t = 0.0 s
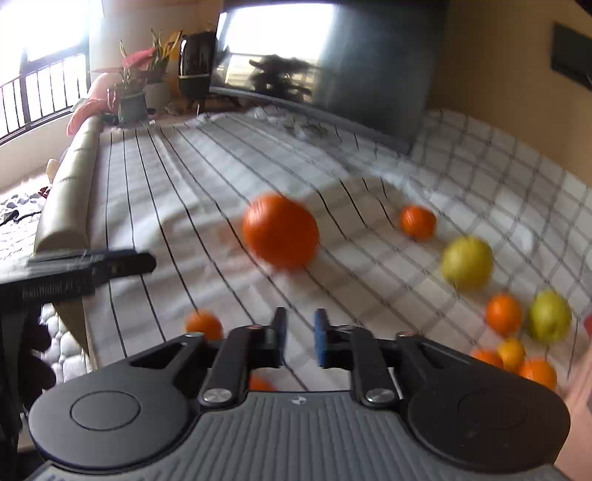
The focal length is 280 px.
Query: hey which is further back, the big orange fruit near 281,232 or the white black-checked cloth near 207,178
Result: the white black-checked cloth
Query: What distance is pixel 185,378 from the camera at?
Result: 6.6 centimetres
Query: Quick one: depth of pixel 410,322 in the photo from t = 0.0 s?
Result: 24.5 centimetres
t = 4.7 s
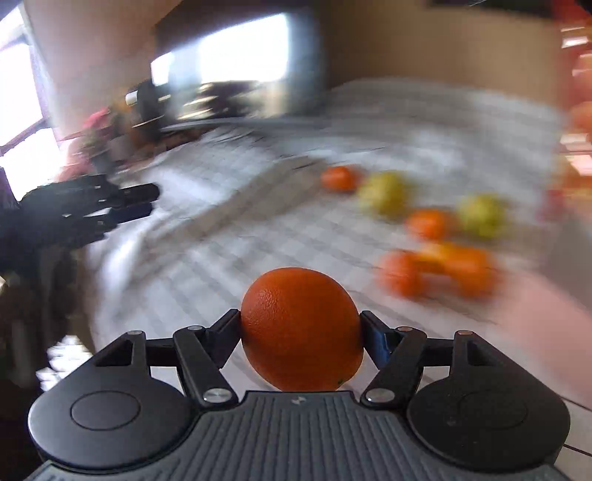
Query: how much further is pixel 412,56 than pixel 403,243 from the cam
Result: 4.8 centimetres
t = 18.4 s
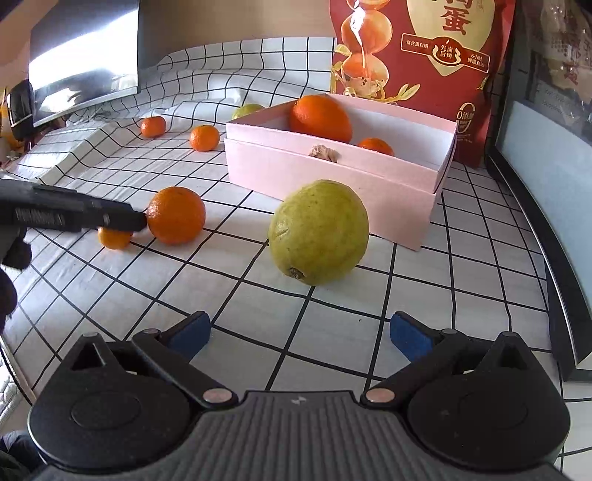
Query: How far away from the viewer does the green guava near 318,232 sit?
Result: 14.4 centimetres
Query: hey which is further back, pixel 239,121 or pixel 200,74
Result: pixel 200,74
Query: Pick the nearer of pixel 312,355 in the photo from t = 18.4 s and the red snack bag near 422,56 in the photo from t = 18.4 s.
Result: pixel 312,355 in the photo from t = 18.4 s
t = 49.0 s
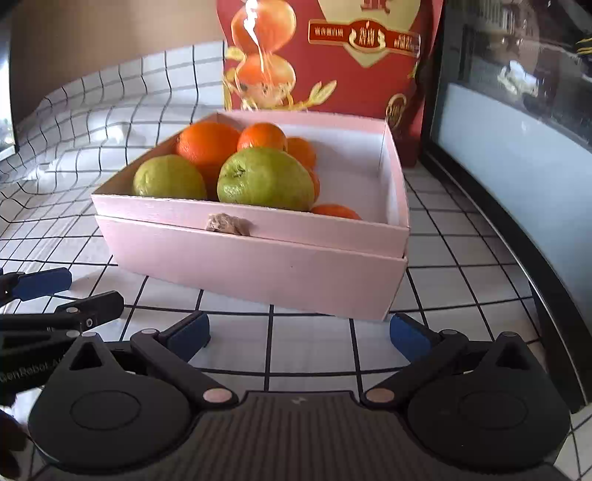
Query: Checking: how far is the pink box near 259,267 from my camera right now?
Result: 14.6 centimetres
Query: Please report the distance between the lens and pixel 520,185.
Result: 17.8 centimetres
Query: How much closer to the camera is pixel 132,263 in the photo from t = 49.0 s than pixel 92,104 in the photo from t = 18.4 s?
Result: 29.0 centimetres
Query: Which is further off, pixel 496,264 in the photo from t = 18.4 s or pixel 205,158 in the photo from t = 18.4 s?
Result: pixel 205,158 in the photo from t = 18.4 s
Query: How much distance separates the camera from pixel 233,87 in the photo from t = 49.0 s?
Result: 31.1 centimetres
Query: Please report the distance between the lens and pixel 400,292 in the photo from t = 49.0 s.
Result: 17.3 centimetres
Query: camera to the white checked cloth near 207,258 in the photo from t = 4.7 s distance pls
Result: 33.0 centimetres
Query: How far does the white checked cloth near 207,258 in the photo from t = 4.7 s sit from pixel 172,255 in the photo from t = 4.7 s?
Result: 6.2 centimetres
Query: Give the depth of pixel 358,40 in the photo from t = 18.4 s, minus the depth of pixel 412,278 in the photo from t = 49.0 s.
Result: 11.1 centimetres
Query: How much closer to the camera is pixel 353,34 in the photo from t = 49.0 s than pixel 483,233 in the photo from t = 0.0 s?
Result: 7.9 centimetres
